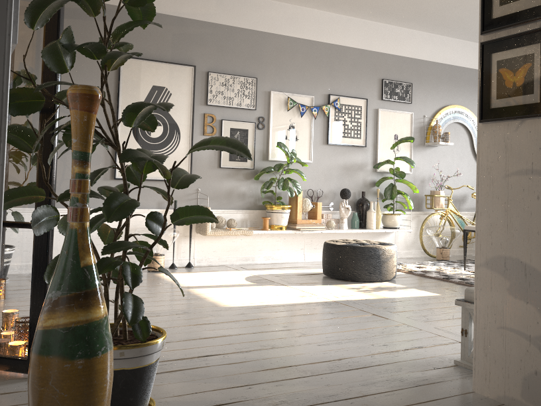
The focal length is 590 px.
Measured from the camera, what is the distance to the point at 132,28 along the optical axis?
7.05 ft

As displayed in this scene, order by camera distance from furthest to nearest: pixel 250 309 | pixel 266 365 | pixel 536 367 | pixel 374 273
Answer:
pixel 374 273, pixel 250 309, pixel 266 365, pixel 536 367

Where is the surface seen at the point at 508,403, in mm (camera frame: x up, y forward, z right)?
(-818, 2464, 979)

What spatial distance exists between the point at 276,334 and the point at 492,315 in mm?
1365

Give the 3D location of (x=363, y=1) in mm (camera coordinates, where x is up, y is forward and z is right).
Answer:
(2287, 6522, 1060)

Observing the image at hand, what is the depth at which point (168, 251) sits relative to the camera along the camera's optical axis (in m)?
6.13

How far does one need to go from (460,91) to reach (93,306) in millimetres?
7448

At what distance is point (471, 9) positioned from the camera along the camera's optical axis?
21.9ft

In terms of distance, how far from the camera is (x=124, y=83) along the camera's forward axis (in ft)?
19.1

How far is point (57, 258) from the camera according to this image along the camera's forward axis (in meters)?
2.27

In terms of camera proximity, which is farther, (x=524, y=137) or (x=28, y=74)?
(x=524, y=137)

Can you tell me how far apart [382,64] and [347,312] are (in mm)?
4177

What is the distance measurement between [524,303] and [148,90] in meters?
4.48

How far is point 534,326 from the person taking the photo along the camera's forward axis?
2355mm

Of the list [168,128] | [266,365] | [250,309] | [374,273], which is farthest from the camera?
[168,128]

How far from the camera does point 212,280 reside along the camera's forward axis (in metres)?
5.38

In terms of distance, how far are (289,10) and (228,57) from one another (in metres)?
1.00

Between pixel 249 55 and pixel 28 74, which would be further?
pixel 249 55

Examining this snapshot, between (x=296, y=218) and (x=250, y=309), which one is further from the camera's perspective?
(x=296, y=218)

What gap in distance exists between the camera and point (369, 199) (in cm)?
737

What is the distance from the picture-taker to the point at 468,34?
7775 millimetres

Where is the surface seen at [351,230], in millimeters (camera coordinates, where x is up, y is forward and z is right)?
(-318, 6874, 940)

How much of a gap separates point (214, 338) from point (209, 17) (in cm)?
398
